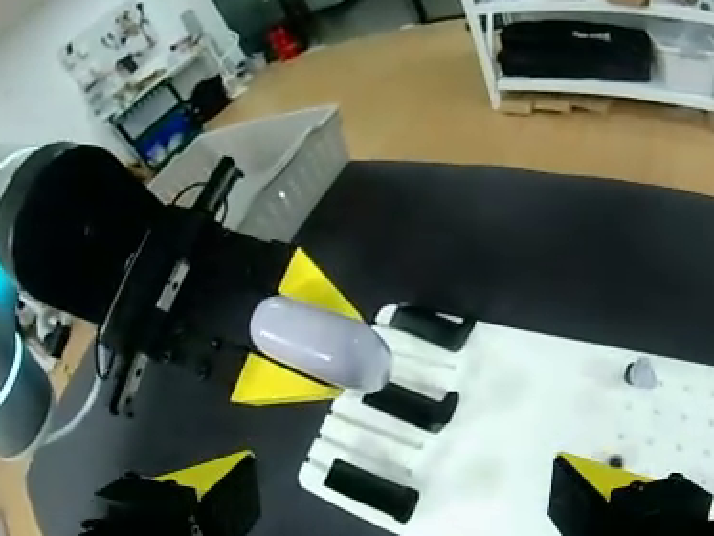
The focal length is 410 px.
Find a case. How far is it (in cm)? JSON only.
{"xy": [322, 341], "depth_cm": 12.8}
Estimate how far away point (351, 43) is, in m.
3.427
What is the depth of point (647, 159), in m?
1.361
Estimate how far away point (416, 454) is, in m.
0.253
